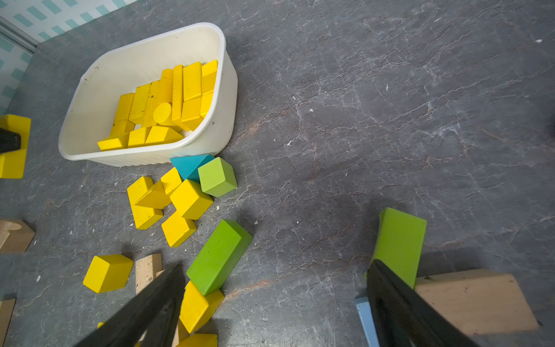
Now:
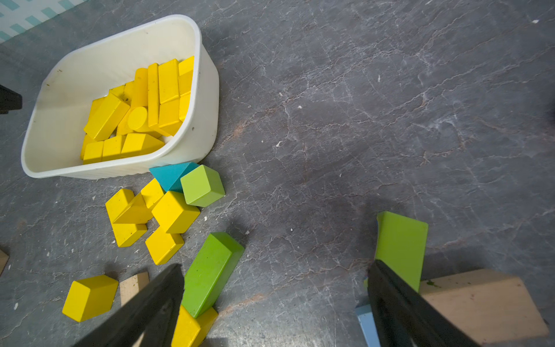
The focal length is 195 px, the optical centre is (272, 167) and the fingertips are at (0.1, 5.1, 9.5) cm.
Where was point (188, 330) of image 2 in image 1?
[197, 306]
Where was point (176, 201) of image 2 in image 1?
[193, 188]
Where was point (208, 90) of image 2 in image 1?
[228, 90]
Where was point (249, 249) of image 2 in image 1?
[256, 238]
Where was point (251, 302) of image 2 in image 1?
[256, 287]
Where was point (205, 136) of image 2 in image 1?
[223, 132]
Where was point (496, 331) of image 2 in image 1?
[487, 324]
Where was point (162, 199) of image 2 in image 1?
[180, 186]
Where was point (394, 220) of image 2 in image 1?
[394, 215]
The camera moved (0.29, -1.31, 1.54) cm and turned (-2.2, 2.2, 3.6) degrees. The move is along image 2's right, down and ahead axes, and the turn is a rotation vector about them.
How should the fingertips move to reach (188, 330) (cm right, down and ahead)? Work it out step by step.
Match in image 1: (197, 306)
Lens distortion: small
With the camera's turn undone = (197, 306) rotated by (2.2, -2.2, -3.6) degrees = (199, 301)
Shift in y = 301 - 330 = -29 px
Pixels from centre = 301 - 167 = 134 px
Depth = (focal length · move down - pixels from centre · move ahead) / shift = (195 · (-1.31) - 134 · 1.54) / (-29) = (-255.45 - 206.36) / (-29) = -461.81 / (-29) = 15.9 cm
Right of the camera ≈ -6.9 cm
Down from the camera ≈ 12.4 cm
From the fingertips = (right, down, depth) - fingertips = (-6.9, 12.4, 15.9) - (0.1, 5.1, 9.5) = (-7.0, 7.3, 6.4) cm
Between the fingers? no
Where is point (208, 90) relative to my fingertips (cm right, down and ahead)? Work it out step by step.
Match in image 1: (228, 90)
Lens distortion: small
With the camera's turn undone = (228, 90) rotated by (2.2, -2.2, -3.6) degrees = (214, 84)
Shift in x = 214 - 208 = 6 px, too small to triangulate
Depth by eye ≈ 21.7 cm
Right of the camera ≈ -7.2 cm
Down from the camera ≈ -8.1 cm
From the fingertips = (right, down, depth) - fingertips = (-7.2, -8.1, 21.7) - (0.1, 5.1, 9.5) = (-7.3, -13.2, 12.2) cm
Between the fingers? no
